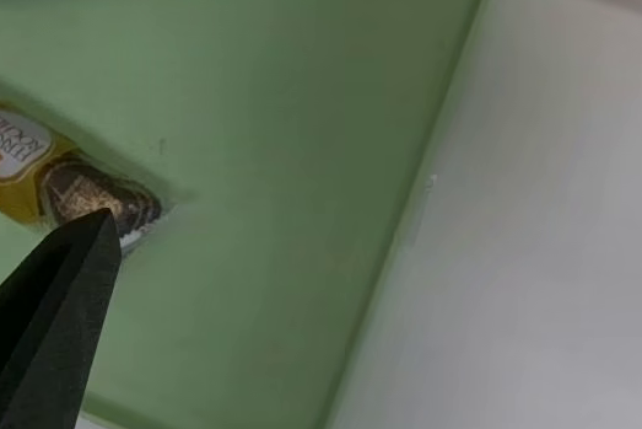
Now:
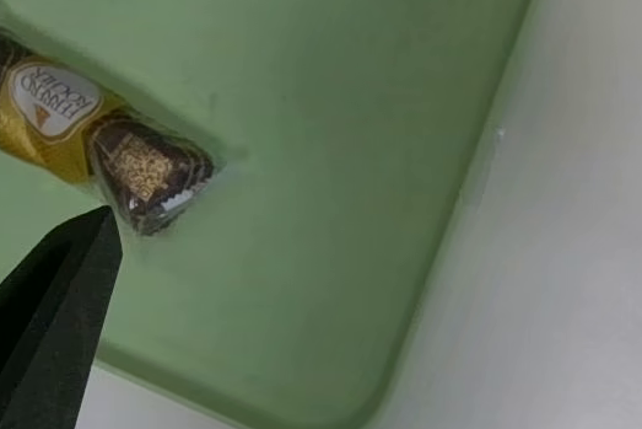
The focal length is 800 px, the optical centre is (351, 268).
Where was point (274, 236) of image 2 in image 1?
[220, 275]
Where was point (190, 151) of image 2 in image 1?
[139, 193]
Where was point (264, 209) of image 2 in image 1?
[210, 249]
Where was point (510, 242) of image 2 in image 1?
[442, 281]
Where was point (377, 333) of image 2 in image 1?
[318, 367]
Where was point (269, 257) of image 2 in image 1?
[215, 295]
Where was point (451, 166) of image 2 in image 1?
[387, 209]
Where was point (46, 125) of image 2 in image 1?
out of view
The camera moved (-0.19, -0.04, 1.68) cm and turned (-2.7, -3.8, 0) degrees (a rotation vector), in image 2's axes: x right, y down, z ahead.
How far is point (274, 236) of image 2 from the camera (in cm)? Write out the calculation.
Match in image 1: (220, 275)
Lens distortion: small
Without the rotation = (220, 275) rotated by (2.7, 3.8, 0) degrees = (274, 237)
Parallax in y = 237 - 236 = 1 px, too small to triangulate
Depth by eye ≈ 31.5 cm
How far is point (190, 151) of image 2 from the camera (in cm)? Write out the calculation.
Match in image 1: (139, 193)
Lens distortion: small
Without the rotation = (139, 193) rotated by (2.7, 3.8, 0) degrees = (194, 156)
Parallax in y = 156 - 151 = 5 px, too small to triangulate
Depth by eye ≈ 29.7 cm
